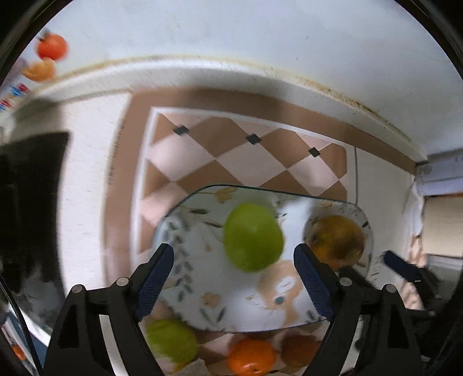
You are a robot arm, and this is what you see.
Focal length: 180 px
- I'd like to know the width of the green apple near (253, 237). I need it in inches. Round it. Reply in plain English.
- For the green apple near (253, 237), the width is 2 in.
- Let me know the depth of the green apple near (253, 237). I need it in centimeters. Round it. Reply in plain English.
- The camera sees the green apple near (253, 237) at a depth of 14 cm.
